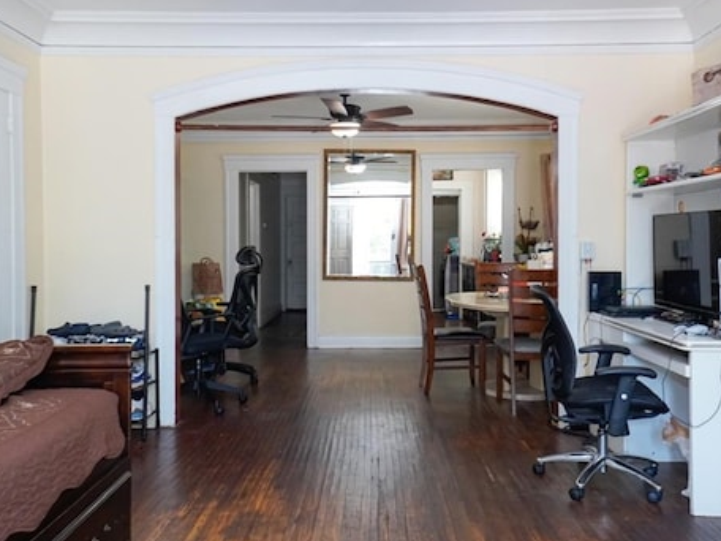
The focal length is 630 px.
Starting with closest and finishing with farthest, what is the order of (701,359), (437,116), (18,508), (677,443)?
(18,508)
(701,359)
(677,443)
(437,116)

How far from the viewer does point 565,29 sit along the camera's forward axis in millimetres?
4047

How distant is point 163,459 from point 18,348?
5.23 ft

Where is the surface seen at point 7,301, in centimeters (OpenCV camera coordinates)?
(-211, 18, 383)

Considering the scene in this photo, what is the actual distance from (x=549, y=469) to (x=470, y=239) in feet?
21.0

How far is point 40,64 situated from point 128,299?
5.44 feet

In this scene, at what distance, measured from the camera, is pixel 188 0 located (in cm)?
380

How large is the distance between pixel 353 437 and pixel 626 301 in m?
1.99

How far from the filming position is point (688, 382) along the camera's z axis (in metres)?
3.19

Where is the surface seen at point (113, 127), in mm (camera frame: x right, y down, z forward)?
(-1663, -964, 4271)

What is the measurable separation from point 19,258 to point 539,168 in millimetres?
5341

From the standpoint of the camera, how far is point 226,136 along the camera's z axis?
726 cm

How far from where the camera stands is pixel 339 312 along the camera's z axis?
753 centimetres

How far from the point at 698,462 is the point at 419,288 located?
2.69m

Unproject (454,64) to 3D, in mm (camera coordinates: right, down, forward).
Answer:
(630, -1381, 4203)

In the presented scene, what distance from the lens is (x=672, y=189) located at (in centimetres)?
372

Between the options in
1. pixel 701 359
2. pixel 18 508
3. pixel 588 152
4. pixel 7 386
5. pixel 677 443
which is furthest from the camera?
pixel 588 152

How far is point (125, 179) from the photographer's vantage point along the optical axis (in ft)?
14.1

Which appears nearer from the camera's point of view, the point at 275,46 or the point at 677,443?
the point at 677,443

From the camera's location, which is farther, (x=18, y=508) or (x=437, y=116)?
(x=437, y=116)

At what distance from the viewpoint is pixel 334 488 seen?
128 inches

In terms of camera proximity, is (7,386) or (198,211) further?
(198,211)

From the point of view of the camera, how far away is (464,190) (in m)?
9.60
